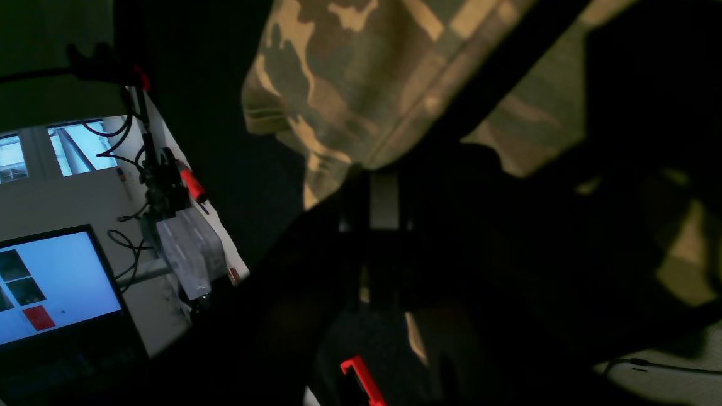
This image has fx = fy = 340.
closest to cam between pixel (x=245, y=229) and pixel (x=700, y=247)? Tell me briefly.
Weighing pixel (x=245, y=229) against pixel (x=700, y=247) for camera distance, the nearer is pixel (x=700, y=247).
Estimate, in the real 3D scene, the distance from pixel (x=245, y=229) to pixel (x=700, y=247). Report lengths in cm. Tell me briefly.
Measured point to point, pixel (x=245, y=229) and pixel (x=700, y=247) are 38.2cm apart.
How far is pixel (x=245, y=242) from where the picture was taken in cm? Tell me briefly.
From the viewpoint of this photo, pixel (x=245, y=242) is 41.3cm away.
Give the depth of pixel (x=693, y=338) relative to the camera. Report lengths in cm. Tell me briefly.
Pixel (x=693, y=338) is at a depth of 8.7cm.
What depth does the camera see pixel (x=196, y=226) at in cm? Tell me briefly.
The camera is separated from pixel (x=196, y=226) by 54.0cm.
